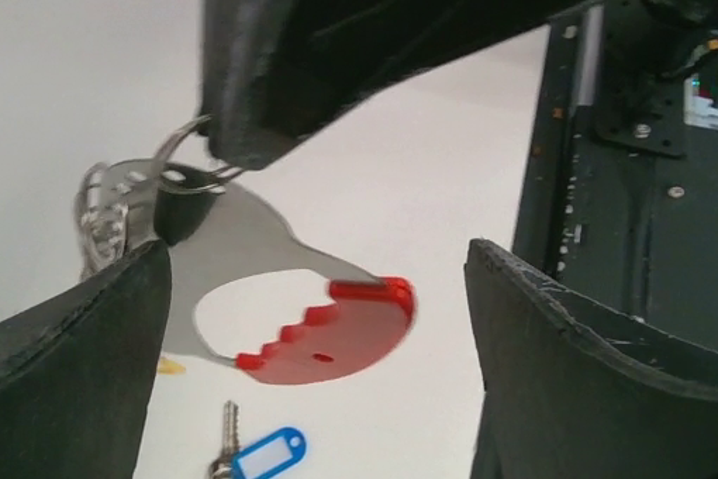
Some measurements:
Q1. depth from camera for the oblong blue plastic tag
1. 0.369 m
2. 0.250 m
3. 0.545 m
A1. 1

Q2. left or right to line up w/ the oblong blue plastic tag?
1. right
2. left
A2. 2

